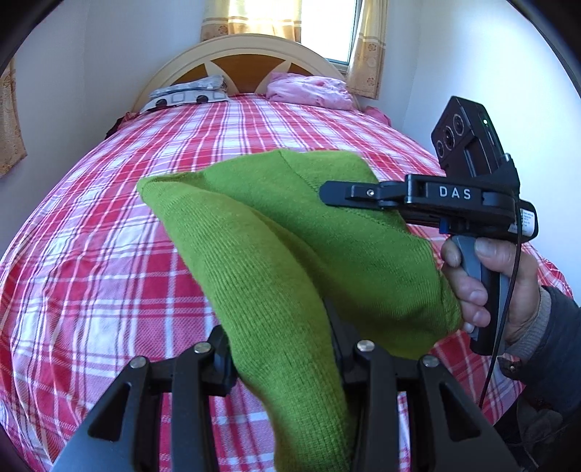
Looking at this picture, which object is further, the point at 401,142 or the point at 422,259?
the point at 401,142

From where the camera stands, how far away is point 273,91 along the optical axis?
119.0 centimetres

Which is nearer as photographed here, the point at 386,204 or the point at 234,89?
the point at 386,204

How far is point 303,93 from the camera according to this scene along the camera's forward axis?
1158 millimetres

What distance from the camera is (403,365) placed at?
2.65 inches

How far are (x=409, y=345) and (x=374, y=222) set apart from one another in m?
0.10

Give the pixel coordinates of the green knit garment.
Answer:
(291,231)

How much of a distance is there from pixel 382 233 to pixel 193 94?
1.50m

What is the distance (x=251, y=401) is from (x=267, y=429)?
28 millimetres

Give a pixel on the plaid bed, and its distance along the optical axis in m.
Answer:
[108, 255], 0.236 m

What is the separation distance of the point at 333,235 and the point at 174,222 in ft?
0.35

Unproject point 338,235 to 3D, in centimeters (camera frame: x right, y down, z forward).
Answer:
(3.9, -0.7, 15.2)

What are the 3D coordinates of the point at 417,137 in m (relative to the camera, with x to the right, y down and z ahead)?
(1.288, -1.041, 1.643)

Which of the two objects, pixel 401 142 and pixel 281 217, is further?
pixel 401 142

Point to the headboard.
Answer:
(239,53)

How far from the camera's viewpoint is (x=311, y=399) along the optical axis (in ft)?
0.21

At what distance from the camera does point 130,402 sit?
0.139 ft

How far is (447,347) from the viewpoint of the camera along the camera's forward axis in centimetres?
17.3

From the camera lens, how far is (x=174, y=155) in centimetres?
46.6

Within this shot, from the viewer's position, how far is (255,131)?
0.63 meters
